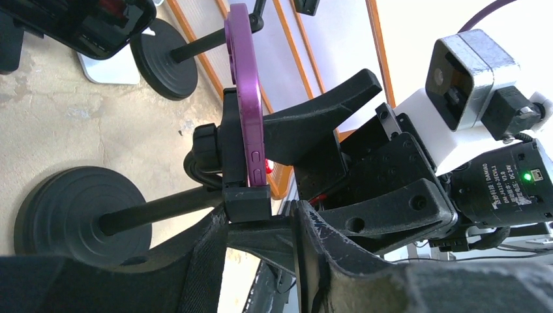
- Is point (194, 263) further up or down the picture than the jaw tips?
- Down.
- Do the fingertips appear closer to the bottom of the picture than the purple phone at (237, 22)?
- Yes.
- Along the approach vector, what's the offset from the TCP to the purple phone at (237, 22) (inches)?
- 1.0 in.
